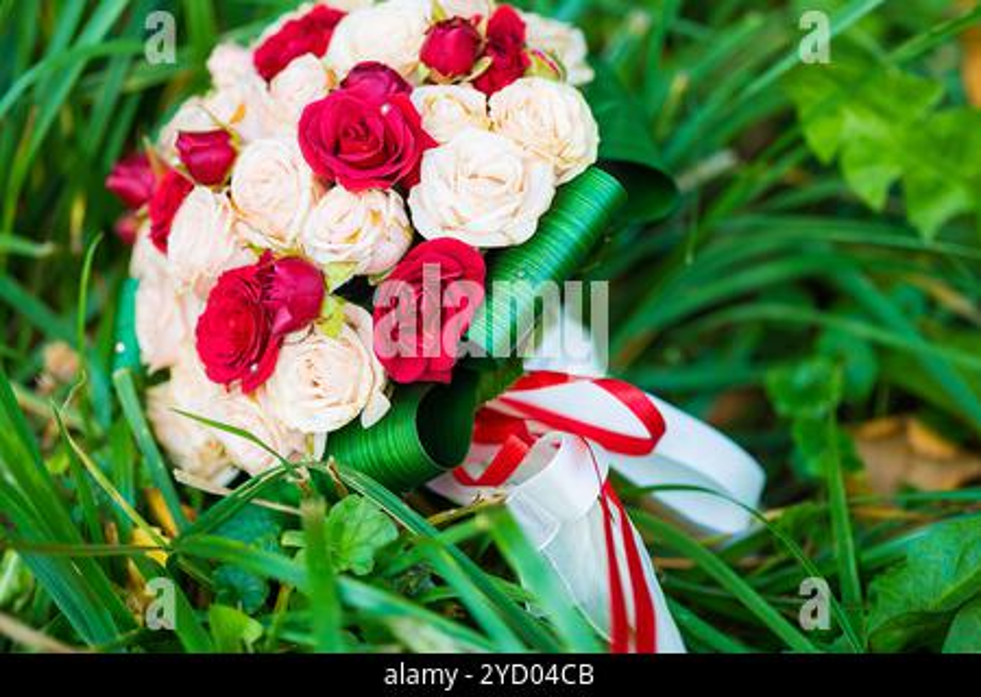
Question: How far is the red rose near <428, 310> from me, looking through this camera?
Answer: 54.4 cm

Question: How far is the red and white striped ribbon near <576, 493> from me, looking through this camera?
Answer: 56.0 cm

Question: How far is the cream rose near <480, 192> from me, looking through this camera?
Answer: 54.3 cm

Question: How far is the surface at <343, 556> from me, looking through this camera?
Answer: 53.5 cm

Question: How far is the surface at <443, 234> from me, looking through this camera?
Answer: 55.1 cm

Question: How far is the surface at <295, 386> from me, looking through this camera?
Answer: 55.2 cm

